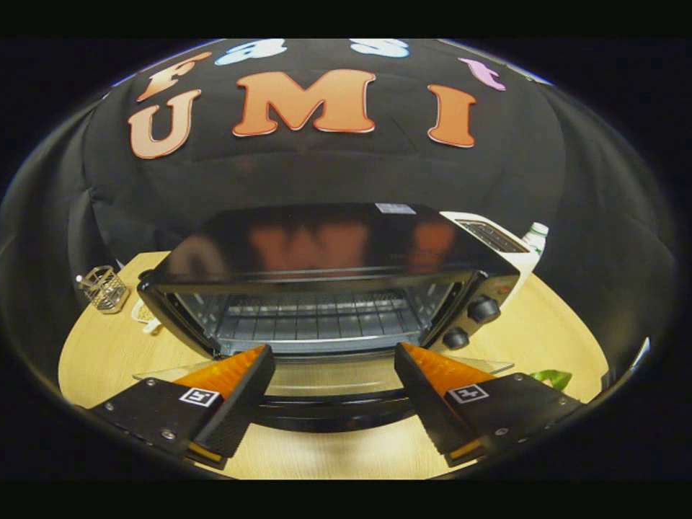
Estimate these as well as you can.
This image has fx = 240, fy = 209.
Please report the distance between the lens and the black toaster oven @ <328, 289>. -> The black toaster oven @ <328, 289> sits 0.186 m from the camera.
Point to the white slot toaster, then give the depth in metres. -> <496, 241>, 0.377 m
